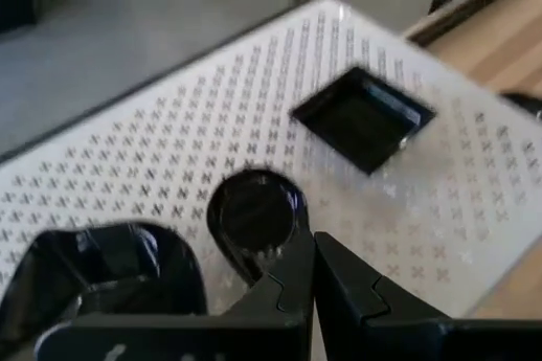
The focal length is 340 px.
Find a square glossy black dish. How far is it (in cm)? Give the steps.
Position in the image: (365, 113)
Endpoints: (327, 85), (403, 145)
Size in the image = sqrt((403 - 327)^2 + (145 - 85)^2) = 97 px
Actual size: about 5.9 cm
Depth = focal length * actual size / size in the image = 340 * 5.9 / 97 = 20.7 cm
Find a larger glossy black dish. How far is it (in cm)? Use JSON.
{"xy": [96, 277], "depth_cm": 15.6}
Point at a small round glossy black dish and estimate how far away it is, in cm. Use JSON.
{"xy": [253, 212], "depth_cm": 17.0}
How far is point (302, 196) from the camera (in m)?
0.176
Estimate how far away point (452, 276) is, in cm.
15.9
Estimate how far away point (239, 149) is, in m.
0.207
